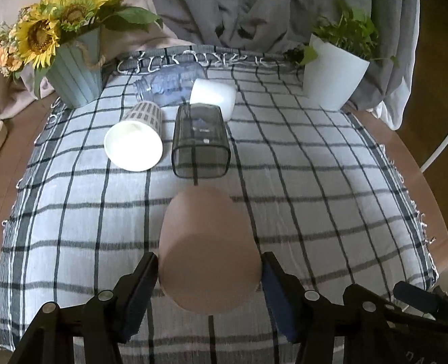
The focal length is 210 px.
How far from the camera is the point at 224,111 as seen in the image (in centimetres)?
30.4

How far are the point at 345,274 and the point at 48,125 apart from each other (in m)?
0.60

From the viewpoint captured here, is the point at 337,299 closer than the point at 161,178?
Yes

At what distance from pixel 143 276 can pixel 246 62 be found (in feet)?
1.83

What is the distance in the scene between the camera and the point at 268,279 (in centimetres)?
8.9

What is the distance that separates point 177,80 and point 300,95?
288 mm

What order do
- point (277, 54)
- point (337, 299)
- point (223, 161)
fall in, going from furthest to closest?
1. point (277, 54)
2. point (223, 161)
3. point (337, 299)

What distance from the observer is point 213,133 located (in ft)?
0.78

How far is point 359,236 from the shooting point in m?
0.24

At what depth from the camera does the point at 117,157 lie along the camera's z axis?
24.2cm

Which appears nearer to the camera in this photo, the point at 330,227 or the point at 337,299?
the point at 337,299

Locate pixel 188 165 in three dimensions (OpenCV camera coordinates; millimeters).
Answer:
(-48, -22, 277)

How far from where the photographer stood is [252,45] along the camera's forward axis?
0.46 metres

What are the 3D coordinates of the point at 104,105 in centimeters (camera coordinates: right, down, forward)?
(-24.2, -16.7, 35.7)

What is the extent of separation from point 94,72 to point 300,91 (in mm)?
470

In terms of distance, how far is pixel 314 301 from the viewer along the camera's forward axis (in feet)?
0.21

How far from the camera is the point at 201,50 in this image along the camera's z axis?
0.46m
